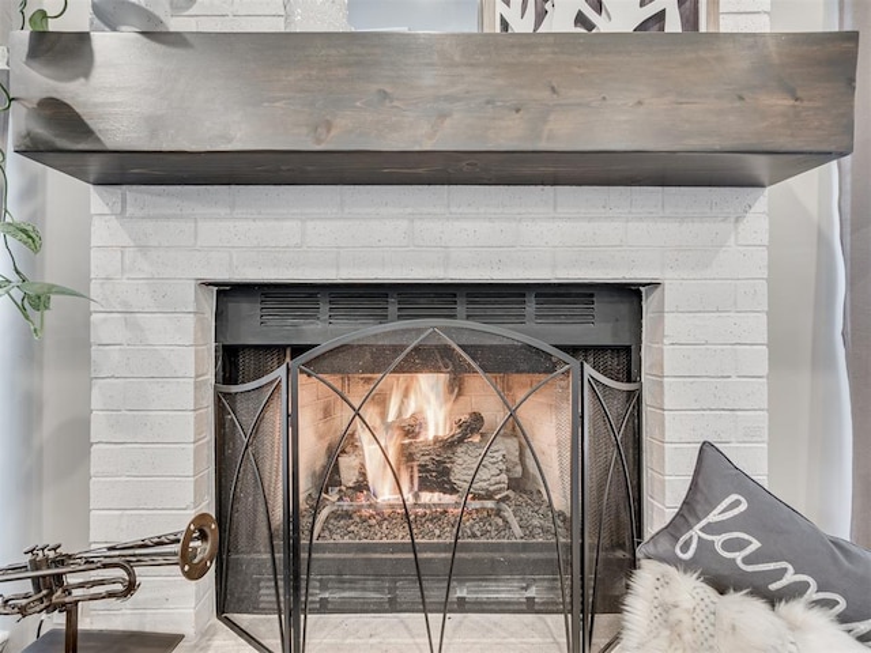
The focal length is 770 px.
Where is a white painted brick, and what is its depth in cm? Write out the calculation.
Location: (679, 231)
Edges: (626, 231), (734, 231)
Apparent span = 734 − 626 = 108 px
Physical span ≈ 23.9 cm
Distance from the camera = focal length × physical span ÷ apparent span = 770 × 23.9 ÷ 108 = 170.4 cm
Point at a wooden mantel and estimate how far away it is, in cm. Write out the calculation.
Location: (433, 108)
Edges: (18, 108), (848, 108)
Apparent span = 848 − 18 = 830 px
Physical span ≈ 157.6 cm
Distance from the camera = focal length × physical span ÷ apparent span = 770 × 157.6 ÷ 830 = 146.2 cm
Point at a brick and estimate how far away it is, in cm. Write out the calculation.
Location: (501, 199)
Edges: (448, 197), (553, 200)
Apparent span = √((553 − 448)² + (200 − 197)²) = 105 px
Physical span ≈ 23.4 cm
Distance from the camera = focal length × physical span ÷ apparent span = 770 × 23.4 ÷ 105 = 171.6 cm
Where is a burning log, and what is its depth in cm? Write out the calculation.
Location: (459, 460)
Edges: (404, 455), (506, 465)
Apparent span = √((506 − 404)² + (465 − 455)²) = 102 px
Physical span ≈ 23.1 cm
Distance from the camera = focal length × physical span ÷ apparent span = 770 × 23.1 ÷ 102 = 174.4 cm
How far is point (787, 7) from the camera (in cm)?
195.5
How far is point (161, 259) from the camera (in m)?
1.726
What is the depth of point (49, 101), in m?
1.473
